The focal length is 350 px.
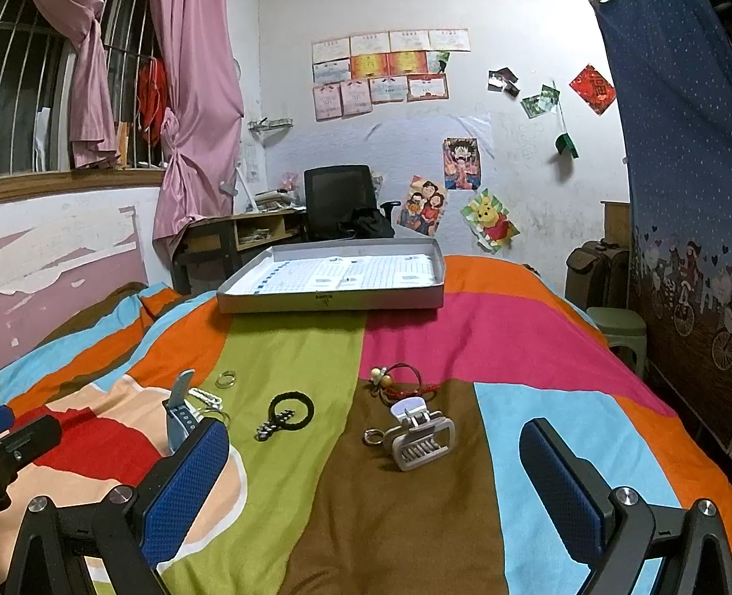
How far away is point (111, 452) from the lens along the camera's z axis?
0.874ft

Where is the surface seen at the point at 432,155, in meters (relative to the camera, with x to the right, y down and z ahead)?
(0.455, -0.985, 2.202)

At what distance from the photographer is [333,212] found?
212.8 cm

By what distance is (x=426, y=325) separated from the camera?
46.3 centimetres

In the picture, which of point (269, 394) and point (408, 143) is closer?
point (269, 394)

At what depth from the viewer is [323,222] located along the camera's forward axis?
2095mm

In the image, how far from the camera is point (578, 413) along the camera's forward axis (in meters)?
0.29

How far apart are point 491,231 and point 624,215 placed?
42.48 inches

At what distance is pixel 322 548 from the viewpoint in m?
0.20

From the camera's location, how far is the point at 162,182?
1.35 metres

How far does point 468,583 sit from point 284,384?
0.31m

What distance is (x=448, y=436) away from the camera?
0.926 feet

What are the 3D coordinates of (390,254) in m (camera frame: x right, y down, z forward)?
(0.050, -0.087, 0.690)

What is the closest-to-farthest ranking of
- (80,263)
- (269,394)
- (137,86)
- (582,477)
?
(582,477) < (269,394) < (80,263) < (137,86)

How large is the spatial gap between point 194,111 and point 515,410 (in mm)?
1898

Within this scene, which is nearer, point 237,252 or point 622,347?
point 622,347

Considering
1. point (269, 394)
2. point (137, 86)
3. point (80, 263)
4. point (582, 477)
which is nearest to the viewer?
point (582, 477)

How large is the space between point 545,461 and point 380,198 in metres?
2.38

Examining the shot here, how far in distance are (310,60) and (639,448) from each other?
9.246ft

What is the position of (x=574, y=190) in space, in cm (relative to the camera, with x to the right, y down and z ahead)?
(148.1, -79.2, 205.5)

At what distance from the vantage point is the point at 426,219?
2326 millimetres

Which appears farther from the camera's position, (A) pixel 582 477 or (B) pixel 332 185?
(B) pixel 332 185

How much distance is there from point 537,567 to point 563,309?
0.43 meters
